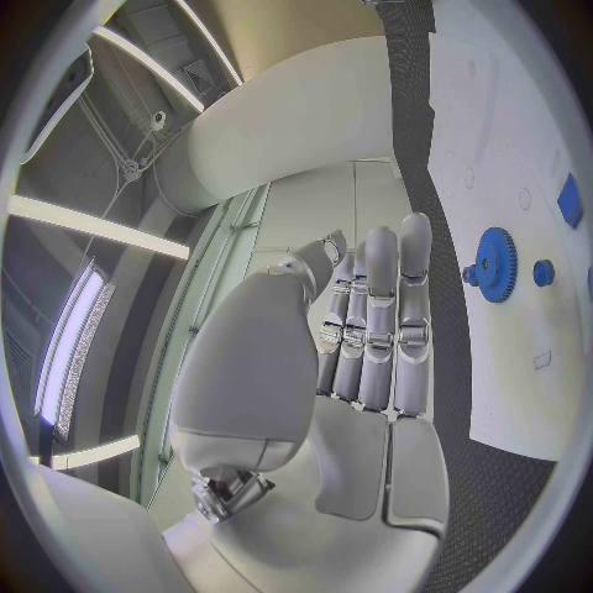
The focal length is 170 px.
more remote of the spot at 242,183 and the spot at 171,358: spot at 242,183
more remote of the spot at 363,121 and the spot at 313,159: spot at 313,159
more remote of the spot at 255,197 and the spot at 184,225: spot at 255,197
lens-to-spot at 272,124 distance (millimeters): 885
Distance (the spot at 255,197, the spot at 363,121) (millimeters): 1721
range the spot at 184,225 to the spot at 272,124 (millimeters): 1383
